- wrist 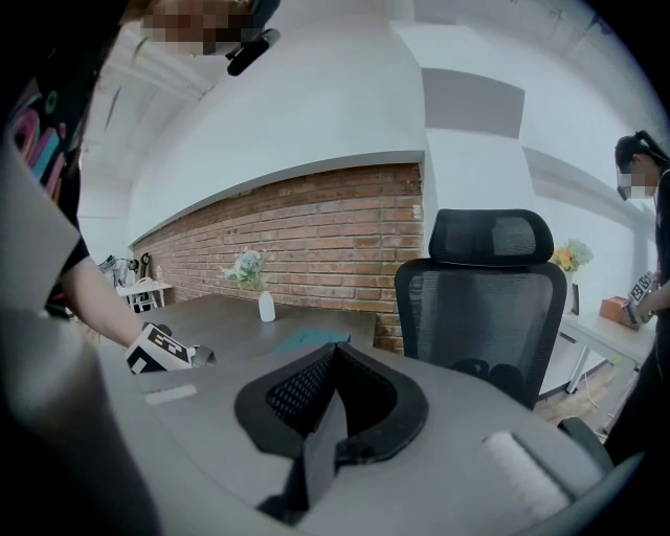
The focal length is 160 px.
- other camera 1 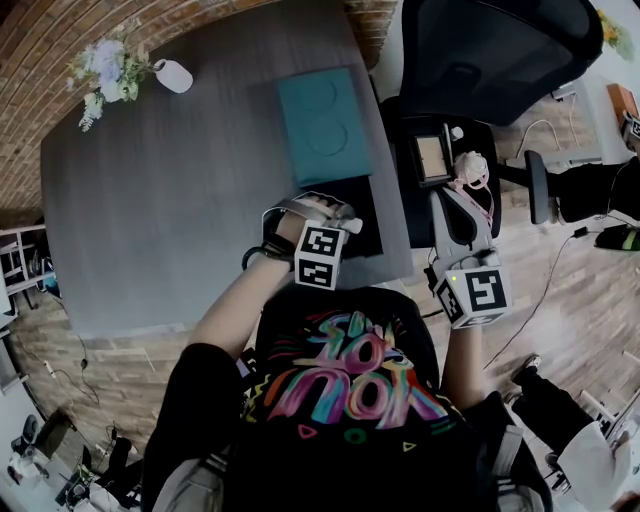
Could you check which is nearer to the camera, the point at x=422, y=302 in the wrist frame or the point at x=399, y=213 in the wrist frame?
point at x=422, y=302 in the wrist frame
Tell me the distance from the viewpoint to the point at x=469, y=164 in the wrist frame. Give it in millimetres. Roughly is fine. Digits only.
364
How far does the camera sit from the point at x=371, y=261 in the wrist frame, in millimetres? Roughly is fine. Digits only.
680
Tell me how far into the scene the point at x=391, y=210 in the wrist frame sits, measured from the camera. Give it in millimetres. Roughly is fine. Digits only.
634
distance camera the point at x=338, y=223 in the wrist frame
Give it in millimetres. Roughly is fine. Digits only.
707
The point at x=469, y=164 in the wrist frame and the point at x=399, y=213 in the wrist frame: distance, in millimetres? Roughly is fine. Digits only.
326
